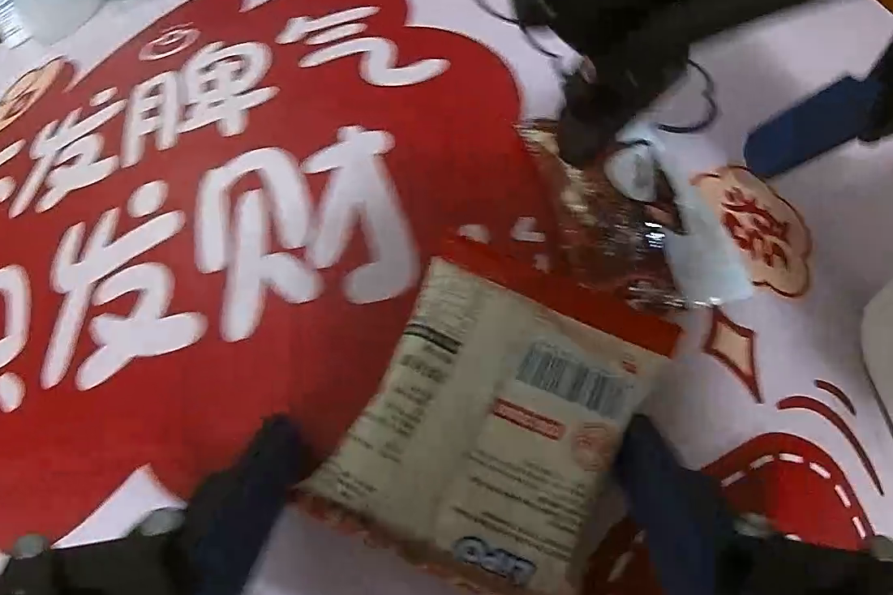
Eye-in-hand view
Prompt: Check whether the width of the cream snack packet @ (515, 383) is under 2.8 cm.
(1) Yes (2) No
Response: (2)

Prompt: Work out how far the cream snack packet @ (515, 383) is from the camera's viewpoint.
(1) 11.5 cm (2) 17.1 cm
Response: (1)

